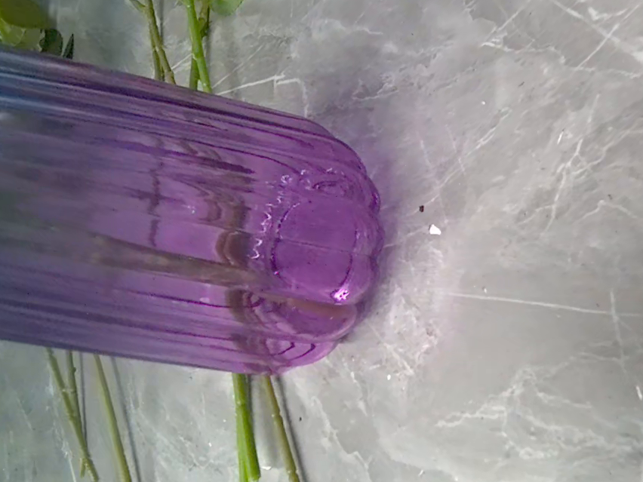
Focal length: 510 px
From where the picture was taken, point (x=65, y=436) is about 44 cm away.
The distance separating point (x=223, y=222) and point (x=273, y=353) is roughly 5 cm.
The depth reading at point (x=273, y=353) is 22 cm.
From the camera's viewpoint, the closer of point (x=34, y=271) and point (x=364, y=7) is point (x=34, y=271).
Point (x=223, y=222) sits 19 cm from the camera.
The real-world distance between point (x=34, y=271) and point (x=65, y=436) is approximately 30 cm.
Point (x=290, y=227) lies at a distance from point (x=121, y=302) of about 6 cm.
